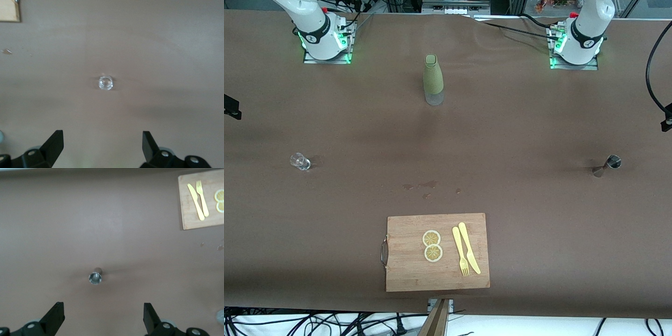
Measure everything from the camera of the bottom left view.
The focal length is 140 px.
Query: How far must you still advance to be level with the small metal jigger at (95,277) (centimetres)? Number only.
Result: 37.4
Query: Measure the sideways offset of the small metal jigger at (95,277) from the jaws. [centimetres] Number only. Count right as positive.
Result: -6.1
